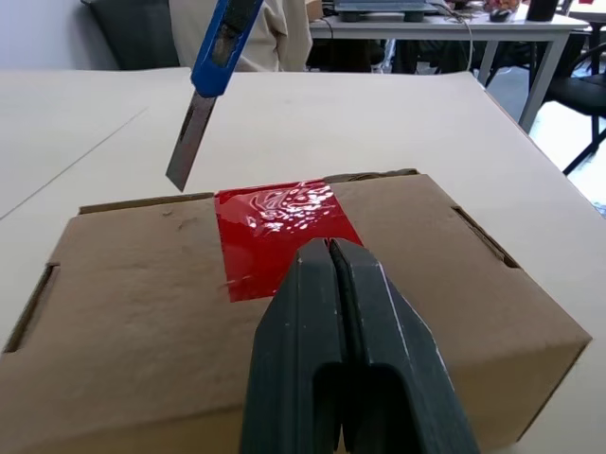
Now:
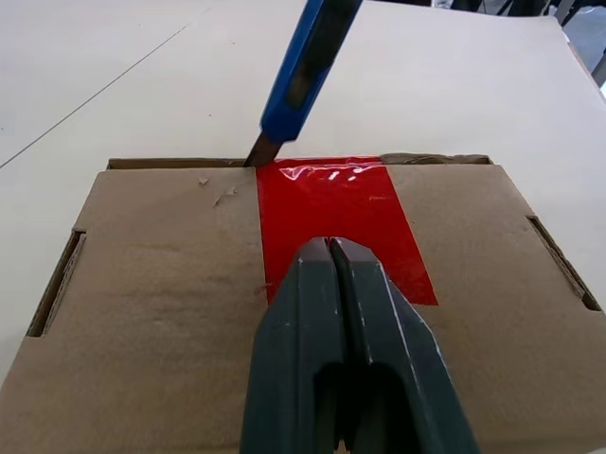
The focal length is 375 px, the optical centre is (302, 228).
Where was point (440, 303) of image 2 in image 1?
hidden
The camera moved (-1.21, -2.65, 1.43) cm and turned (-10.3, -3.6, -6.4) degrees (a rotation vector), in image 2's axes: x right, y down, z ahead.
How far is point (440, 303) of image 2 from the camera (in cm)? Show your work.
In image 1: hidden, so can't triangulate
Depth by eye ≈ 10.5 cm
